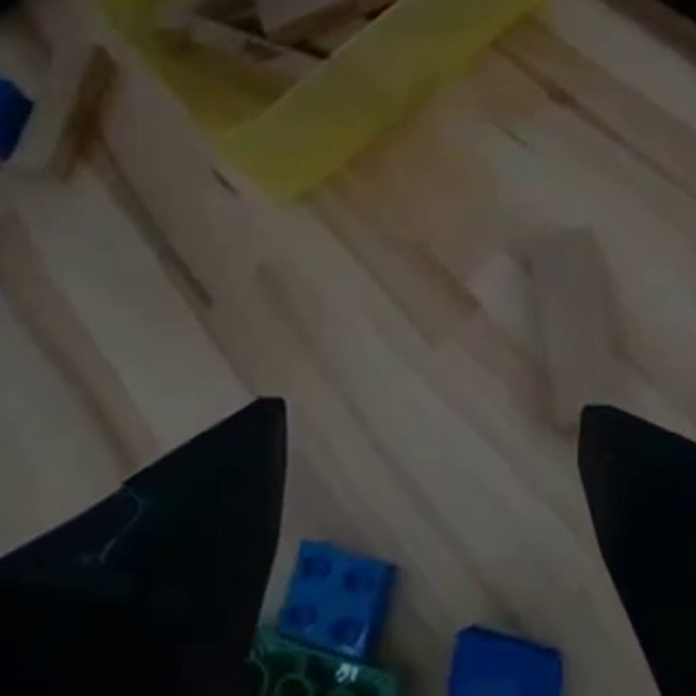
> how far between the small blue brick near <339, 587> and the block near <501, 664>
60mm
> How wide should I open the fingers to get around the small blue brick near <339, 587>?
34mm
